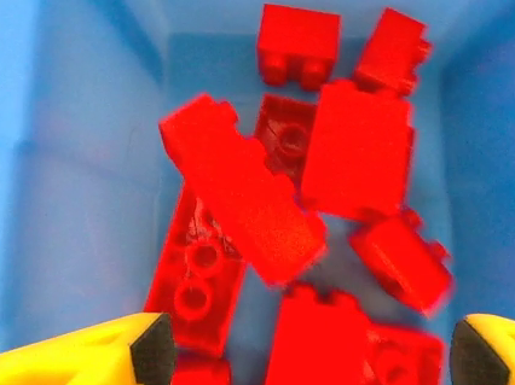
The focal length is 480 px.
### With the gripper heading straight on, would it pass within 0.017 m of the red lego at (297, 44)? Answer yes or no.
No.

### i'm wondering: would 0.2 m forward leave the fingertips short of the red lego at (297, 44)? Answer yes or no.
No.

